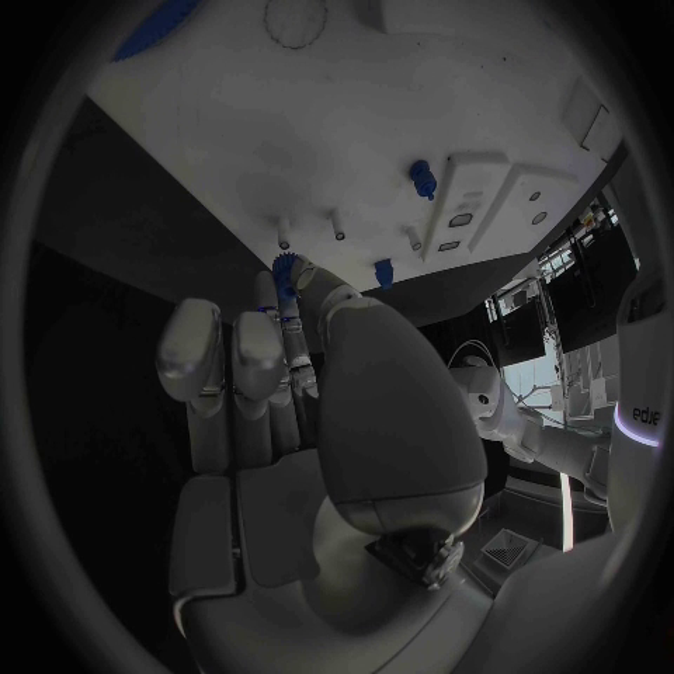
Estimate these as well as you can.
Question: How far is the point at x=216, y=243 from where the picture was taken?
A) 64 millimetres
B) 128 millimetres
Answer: B) 128 millimetres

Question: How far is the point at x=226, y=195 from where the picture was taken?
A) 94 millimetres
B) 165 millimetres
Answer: A) 94 millimetres

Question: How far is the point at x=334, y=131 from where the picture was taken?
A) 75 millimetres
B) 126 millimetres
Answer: A) 75 millimetres

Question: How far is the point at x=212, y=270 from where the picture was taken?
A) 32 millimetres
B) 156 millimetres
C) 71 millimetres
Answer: B) 156 millimetres

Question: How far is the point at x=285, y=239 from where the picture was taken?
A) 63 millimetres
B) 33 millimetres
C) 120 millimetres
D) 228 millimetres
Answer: C) 120 millimetres

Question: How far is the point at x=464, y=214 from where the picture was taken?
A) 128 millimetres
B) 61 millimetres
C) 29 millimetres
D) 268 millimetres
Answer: A) 128 millimetres

